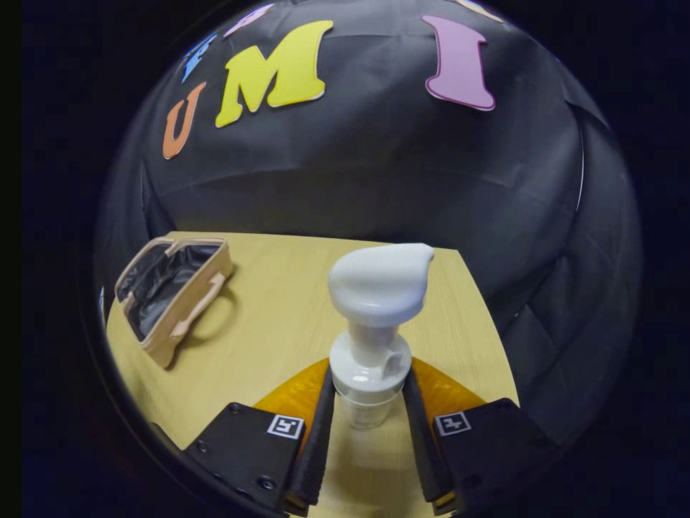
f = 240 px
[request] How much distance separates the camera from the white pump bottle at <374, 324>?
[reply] Depth: 0.073m.
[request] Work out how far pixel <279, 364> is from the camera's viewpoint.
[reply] It's about 0.278m away.
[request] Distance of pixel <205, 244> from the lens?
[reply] Roughly 0.460m.
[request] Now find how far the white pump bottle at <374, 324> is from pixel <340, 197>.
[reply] Looks like 0.559m.
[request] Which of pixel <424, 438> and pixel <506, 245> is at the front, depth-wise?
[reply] Pixel <424, 438>, I think.
